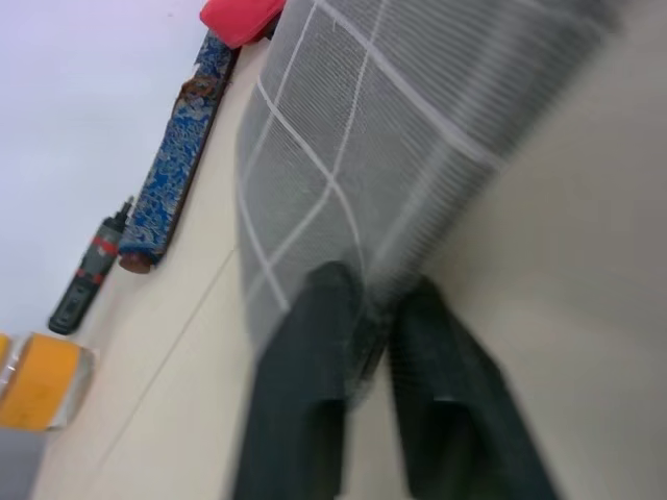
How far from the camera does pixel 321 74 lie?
0.112 metres

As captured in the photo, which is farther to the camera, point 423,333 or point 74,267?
point 74,267

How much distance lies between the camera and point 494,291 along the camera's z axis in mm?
111

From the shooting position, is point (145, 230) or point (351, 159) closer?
point (351, 159)

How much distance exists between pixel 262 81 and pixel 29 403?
38.0 centimetres

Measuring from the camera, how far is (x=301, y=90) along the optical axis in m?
0.122

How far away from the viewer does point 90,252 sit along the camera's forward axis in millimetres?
526

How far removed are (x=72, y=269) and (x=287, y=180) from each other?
23.36 inches

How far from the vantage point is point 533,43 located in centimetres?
6.2

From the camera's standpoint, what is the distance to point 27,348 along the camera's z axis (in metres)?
0.374

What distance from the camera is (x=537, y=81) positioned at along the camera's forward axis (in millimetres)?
63

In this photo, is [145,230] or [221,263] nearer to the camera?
[221,263]

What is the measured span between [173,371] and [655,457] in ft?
0.827

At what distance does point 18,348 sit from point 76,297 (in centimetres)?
16.4

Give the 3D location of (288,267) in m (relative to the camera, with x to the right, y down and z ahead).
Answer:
(-0.012, 0.004, 0.118)

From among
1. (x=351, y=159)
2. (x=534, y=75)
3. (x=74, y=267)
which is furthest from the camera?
(x=74, y=267)

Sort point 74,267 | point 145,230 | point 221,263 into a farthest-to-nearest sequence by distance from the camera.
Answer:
point 74,267, point 145,230, point 221,263

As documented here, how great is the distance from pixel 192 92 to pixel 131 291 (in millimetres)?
221

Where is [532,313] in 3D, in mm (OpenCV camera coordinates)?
(50, 15, 101)

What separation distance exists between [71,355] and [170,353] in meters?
0.186

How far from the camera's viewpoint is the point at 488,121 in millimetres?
61

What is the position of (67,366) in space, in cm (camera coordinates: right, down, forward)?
(-25.1, 10.8, 38.6)

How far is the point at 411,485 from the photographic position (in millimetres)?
68
